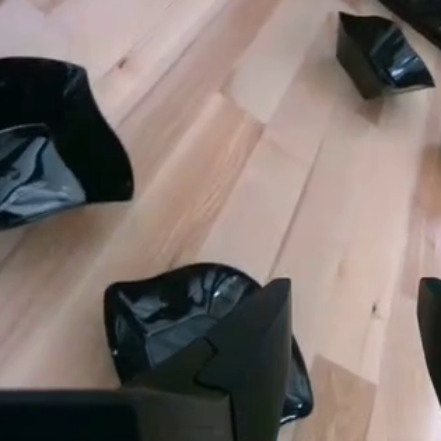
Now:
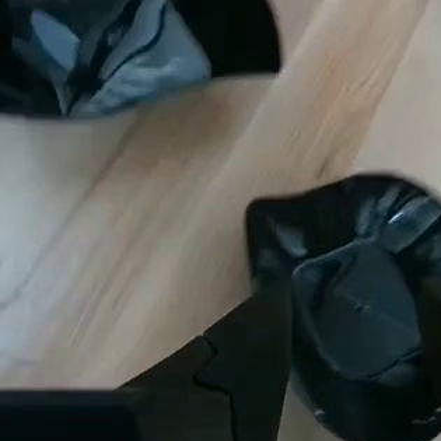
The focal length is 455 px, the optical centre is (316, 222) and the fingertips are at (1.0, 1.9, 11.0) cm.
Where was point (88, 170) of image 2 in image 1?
out of view
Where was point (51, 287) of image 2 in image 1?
out of view
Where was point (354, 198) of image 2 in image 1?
[185, 280]
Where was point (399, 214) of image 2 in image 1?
[219, 291]
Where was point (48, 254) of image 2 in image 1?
out of view
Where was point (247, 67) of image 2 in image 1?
[109, 196]
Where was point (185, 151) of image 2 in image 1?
[64, 254]
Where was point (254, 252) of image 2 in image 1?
[110, 324]
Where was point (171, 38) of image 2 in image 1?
[54, 175]
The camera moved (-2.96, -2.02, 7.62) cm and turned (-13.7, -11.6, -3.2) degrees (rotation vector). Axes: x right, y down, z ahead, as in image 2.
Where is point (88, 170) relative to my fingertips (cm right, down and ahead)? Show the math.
In image 1: out of view, so can't triangulate
Depth ≈ 14.8 cm
Right of the camera = (x − centre x) × depth ÷ focal length = (88 − 316) × 14.8 ÷ 455 = -7.4 cm
Down from the camera = (y − centre y) × depth ÷ focal length = (170 − 222) × 14.8 ÷ 455 = -1.7 cm
From the fingertips = (right, down, depth) − fingertips = (-7.4, -1.7, 14.8) − (1.0, 1.9, 11.0) = (-8.4, -3.6, 3.8) cm
Between the fingers? no
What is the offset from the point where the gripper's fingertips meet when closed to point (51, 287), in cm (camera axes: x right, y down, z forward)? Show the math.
In image 1: out of view, so can't triangulate
Depth ≈ 13.6 cm
Right of the camera = (x − centre x) × depth ÷ focal length = (51 − 316) × 13.6 ÷ 455 = -7.9 cm
Down from the camera = (y − centre y) × depth ÷ focal length = (287 − 222) × 13.6 ÷ 455 = 1.9 cm
From the fingertips = (right, down, depth) − fingertips = (-7.9, 1.9, 13.6) − (1.0, 1.9, 11.0) = (-8.9, 0.0, 2.6) cm
Between the fingers? no
